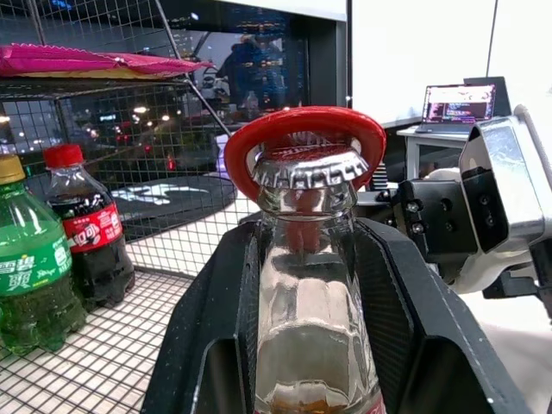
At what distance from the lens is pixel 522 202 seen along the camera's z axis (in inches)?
4.42

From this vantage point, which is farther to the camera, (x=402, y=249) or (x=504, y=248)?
(x=504, y=248)

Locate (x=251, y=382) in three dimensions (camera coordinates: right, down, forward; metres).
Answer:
(-0.005, 0.034, 0.066)

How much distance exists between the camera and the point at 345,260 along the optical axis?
0.09 metres

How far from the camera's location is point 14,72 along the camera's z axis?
0.16 meters

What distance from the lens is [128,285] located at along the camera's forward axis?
0.37 meters

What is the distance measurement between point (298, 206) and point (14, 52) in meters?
0.15

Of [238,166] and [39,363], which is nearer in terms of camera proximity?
[238,166]

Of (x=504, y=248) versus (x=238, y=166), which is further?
(x=504, y=248)

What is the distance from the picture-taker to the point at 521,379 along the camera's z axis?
22.7 centimetres

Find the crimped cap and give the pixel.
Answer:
[304,167]

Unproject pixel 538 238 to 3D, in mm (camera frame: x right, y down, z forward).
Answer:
(88, 11, 113)

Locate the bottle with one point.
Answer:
[311, 302]

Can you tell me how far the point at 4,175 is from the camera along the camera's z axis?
0.24 m

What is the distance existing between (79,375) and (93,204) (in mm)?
144

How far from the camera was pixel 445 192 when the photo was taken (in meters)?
0.15

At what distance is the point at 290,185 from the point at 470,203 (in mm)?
98

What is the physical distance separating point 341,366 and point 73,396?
24.8 cm

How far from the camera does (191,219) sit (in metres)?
0.57
